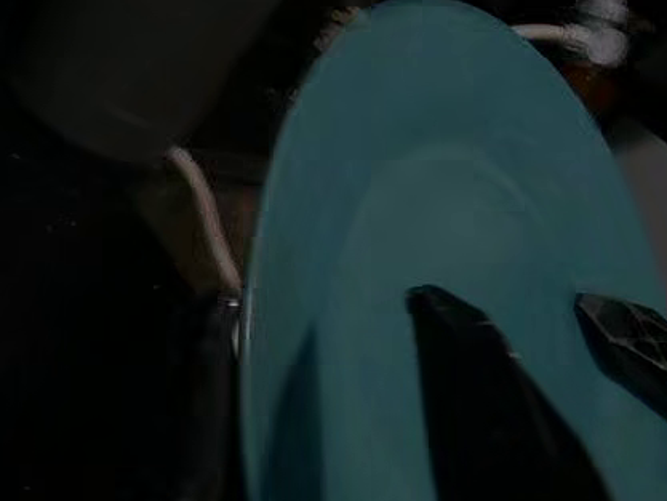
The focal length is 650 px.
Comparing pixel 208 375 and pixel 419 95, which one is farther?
pixel 419 95

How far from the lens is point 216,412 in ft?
0.254

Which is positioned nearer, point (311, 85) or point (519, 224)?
point (311, 85)

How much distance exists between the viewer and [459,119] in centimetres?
17.7

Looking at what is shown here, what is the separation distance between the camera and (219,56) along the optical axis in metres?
0.381

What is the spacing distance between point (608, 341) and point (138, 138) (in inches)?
11.47

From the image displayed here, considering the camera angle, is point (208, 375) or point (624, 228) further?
point (624, 228)

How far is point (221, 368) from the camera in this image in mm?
82

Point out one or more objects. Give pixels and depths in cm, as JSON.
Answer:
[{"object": "plate", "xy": [461, 269], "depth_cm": 17.3}]

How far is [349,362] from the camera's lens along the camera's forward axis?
0.134 metres

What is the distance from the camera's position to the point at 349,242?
138mm

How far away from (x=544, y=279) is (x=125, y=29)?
256 millimetres

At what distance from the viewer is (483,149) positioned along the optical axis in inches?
7.37

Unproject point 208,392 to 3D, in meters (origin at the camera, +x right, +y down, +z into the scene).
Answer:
(-0.015, 0.017, 0.078)

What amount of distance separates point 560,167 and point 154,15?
23.0 centimetres

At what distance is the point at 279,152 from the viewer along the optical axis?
102 mm

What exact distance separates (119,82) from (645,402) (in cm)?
30.1

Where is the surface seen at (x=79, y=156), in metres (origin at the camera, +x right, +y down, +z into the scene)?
(-0.153, -0.057, 0.377)
